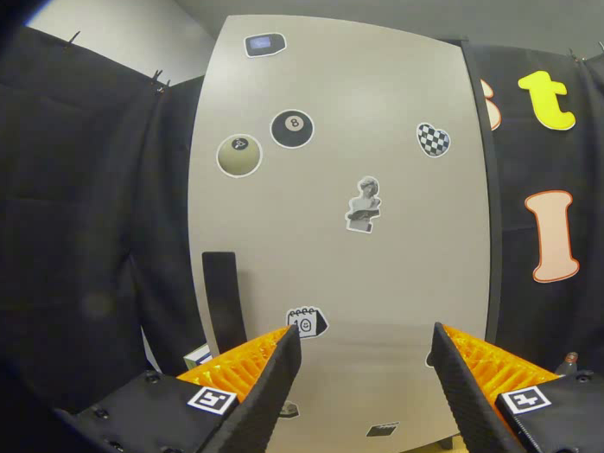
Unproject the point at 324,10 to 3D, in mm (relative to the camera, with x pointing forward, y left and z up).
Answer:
(1289, -18, 1549)

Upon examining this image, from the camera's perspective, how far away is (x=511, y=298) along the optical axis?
0.593 m

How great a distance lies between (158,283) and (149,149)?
54.1 cm

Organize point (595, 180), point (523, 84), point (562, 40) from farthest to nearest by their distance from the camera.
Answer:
point (562, 40), point (523, 84), point (595, 180)

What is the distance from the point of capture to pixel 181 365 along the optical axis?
33.13 inches

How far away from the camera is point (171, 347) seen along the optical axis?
2.791ft

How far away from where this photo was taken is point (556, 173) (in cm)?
54.5

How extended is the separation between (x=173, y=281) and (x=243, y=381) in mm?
873

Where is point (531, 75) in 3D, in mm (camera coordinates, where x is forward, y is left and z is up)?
(556, -698, 573)

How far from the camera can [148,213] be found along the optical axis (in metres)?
0.897

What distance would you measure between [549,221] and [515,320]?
0.340m

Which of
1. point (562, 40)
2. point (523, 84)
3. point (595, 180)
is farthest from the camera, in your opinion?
point (562, 40)

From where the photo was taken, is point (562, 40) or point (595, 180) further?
point (562, 40)

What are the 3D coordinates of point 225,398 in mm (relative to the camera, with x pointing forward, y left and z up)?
(77, 31, -66)

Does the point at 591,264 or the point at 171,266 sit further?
the point at 171,266

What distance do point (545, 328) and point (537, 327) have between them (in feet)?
0.105

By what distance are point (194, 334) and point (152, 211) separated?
1.590 feet

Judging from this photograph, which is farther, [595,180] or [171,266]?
[171,266]

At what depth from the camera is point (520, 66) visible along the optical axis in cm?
57.1

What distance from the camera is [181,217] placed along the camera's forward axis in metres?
0.866

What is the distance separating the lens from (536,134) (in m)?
0.568

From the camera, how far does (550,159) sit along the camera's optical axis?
551 millimetres

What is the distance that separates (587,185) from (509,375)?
86.7cm
